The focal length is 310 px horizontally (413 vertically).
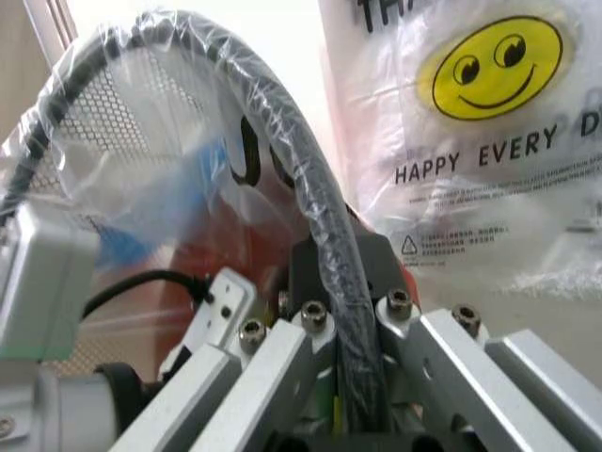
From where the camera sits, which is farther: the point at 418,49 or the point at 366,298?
the point at 418,49

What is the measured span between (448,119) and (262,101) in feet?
0.851

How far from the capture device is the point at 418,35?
11.82 inches

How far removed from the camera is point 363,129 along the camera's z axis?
355 millimetres

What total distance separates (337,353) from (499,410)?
44mm

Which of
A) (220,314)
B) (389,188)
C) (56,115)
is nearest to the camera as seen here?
(56,115)

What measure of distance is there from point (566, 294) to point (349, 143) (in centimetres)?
23.7

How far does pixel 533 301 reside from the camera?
0.947 ft

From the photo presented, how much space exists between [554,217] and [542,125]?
2.43 inches

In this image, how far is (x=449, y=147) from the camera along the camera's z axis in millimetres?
304

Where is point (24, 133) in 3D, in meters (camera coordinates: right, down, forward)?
(-0.132, -0.035, 0.147)

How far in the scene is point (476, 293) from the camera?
12.46 inches

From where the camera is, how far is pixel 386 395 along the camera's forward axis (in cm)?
9.1

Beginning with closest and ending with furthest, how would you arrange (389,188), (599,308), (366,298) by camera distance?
(366,298), (599,308), (389,188)

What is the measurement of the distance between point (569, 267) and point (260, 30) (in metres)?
0.427

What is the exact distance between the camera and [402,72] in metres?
0.317

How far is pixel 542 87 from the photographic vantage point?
252mm

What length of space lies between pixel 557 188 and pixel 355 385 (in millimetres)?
275

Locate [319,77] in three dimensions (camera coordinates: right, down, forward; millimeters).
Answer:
(30, -155, 418)

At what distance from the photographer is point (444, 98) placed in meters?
0.298

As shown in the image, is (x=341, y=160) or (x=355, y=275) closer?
(x=355, y=275)

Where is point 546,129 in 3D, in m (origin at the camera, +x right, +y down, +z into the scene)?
(0.211, -0.064, 0.256)

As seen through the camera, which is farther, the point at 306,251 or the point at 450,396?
the point at 306,251
